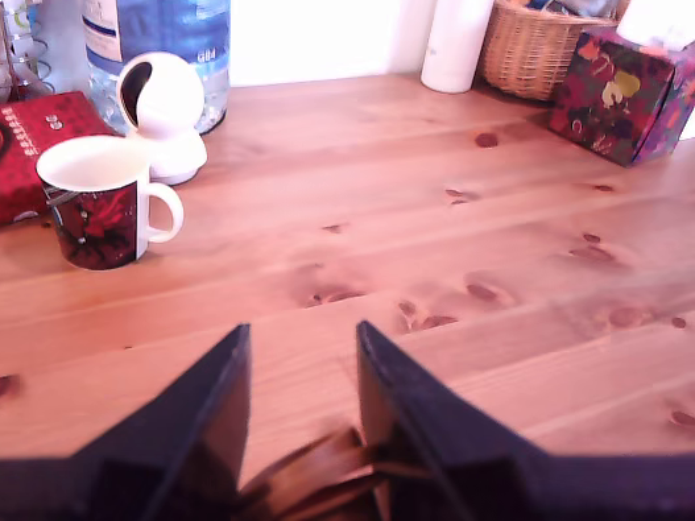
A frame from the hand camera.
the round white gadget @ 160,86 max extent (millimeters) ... 115
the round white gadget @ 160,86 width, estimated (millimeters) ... 67
